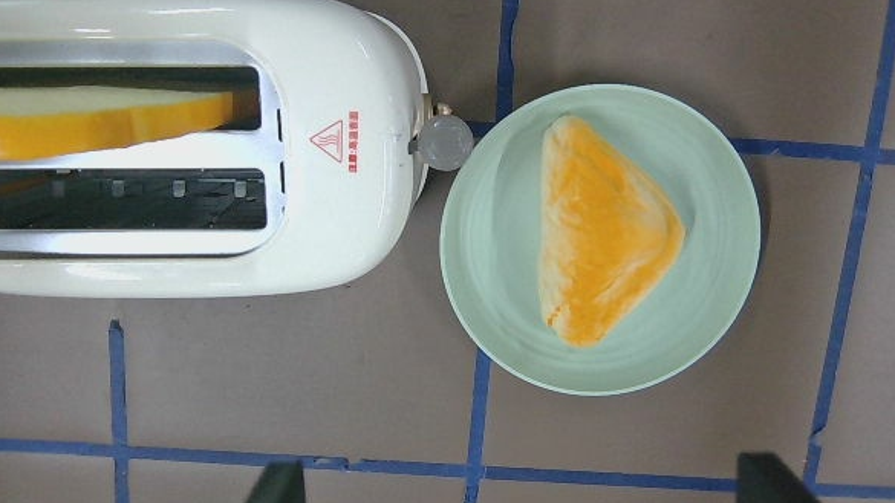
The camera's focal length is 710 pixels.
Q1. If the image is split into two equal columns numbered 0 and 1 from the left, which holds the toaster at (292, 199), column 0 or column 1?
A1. Column 0

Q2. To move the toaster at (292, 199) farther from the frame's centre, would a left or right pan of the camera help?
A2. Right

